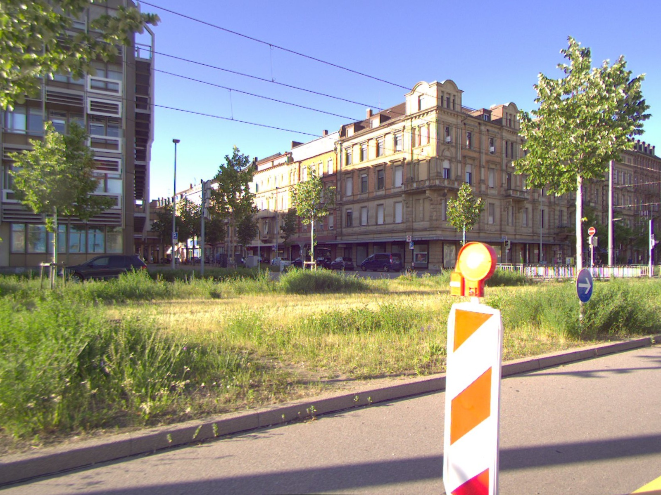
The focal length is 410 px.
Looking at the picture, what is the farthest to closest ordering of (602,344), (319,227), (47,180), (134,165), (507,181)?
(319,227) → (507,181) → (134,165) → (47,180) → (602,344)

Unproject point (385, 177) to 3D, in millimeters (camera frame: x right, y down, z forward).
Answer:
(6329, -7831, 47802)

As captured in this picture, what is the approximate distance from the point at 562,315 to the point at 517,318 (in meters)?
0.95

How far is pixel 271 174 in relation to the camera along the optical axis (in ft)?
224

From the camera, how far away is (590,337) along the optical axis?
6685 mm

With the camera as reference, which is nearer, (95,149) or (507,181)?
(95,149)

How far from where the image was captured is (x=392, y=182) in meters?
47.1

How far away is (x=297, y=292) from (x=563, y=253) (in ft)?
149

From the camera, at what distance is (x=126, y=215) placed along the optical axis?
102 ft

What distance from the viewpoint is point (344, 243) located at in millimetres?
53558

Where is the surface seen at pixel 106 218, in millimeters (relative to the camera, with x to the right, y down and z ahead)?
(-16973, -2165, 30266)

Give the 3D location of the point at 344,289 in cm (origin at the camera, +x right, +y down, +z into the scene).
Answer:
(51, 151, 1517)

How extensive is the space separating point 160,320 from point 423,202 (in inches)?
1516

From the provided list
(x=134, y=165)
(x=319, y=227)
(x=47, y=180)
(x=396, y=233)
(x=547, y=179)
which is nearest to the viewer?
(x=547, y=179)

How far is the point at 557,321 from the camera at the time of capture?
6667mm

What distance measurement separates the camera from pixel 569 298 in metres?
7.44

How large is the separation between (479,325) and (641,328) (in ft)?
9.55

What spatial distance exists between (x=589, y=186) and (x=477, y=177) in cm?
2713

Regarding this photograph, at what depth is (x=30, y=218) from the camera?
28185mm

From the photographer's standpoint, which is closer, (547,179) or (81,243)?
(547,179)

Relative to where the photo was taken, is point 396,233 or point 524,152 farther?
point 396,233

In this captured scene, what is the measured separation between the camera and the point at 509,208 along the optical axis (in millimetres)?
50870

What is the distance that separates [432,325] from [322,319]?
6.58 feet
